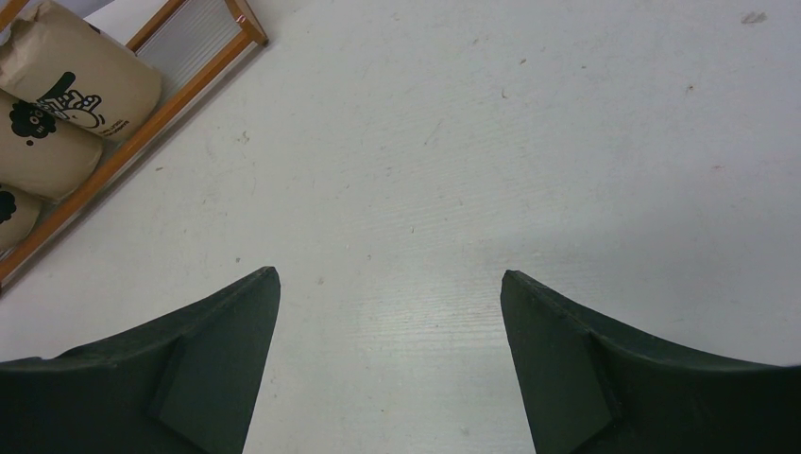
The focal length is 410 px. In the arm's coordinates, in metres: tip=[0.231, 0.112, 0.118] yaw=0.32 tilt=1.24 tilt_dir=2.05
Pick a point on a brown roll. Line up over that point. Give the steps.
Brown roll: pixel (71, 71)
Spot straight below the gripper: (477, 314)
Gap right in the picture ≈ -0.353 m
Gap up in the picture ≈ 0.238 m
Picture right, in the arm's axes = (cos(yaw), sin(yaw)) = (cos(0.32), sin(0.32)) = (0.949, 0.315)
Picture up, in the arm's axes = (-sin(yaw), cos(yaw)) = (-0.315, 0.949)
Move = gap right * picture right + gap up * picture up = -0.353 * (0.949, 0.315) + 0.238 * (-0.315, 0.949) = (-0.410, 0.115) m
Target = tip + move = (0.231, 0.112) + (-0.410, 0.115) = (-0.179, 0.227) m
Distance to move = sqrt((-0.410)^2 + 0.115^2) = 0.426 m
Lined up before moving (within 0.02 m)? 0.426 >= 0.02, so no
